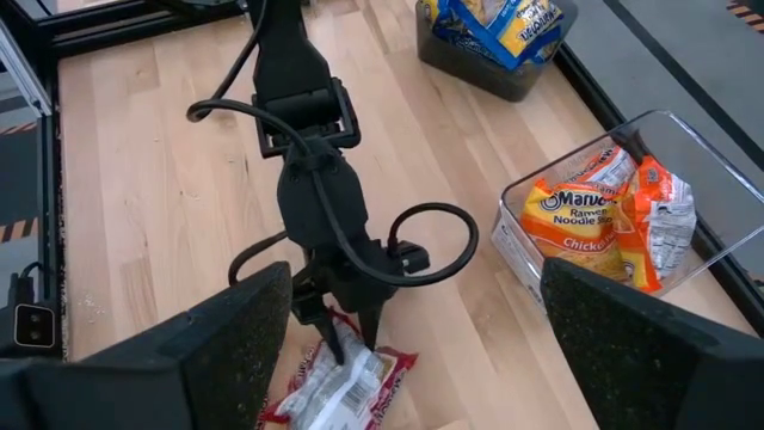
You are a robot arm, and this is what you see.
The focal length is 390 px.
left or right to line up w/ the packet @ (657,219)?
right
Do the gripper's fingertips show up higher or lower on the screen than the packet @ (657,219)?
lower
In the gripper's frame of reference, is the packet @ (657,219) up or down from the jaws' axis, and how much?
down by 69 mm
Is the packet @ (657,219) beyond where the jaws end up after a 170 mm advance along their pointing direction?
yes
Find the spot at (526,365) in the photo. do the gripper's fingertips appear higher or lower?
higher
